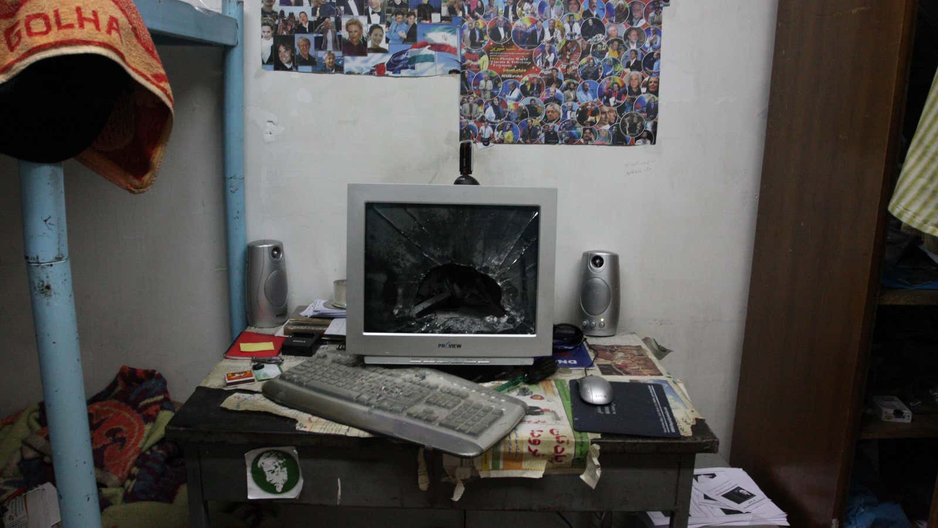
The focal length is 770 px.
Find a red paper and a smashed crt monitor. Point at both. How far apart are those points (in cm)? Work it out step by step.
Red paper: pixel (254, 339), depth ≈ 166.5 cm
Smashed crt monitor: pixel (451, 273), depth ≈ 147.0 cm
Offset across the image ≈ 45.5 cm
Depth offset = 166.5 − 147.0 = 19.5 cm
Straight-line distance = √(offset across the image² + depth offset²) = √(45.5² + 19.5²) = 49.5 cm
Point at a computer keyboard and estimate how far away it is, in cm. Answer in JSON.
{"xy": [398, 403], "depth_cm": 131.2}
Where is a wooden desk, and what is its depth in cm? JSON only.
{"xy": [395, 470], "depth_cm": 131.8}
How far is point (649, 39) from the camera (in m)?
1.756
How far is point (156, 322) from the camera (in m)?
1.890
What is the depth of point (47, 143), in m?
1.181
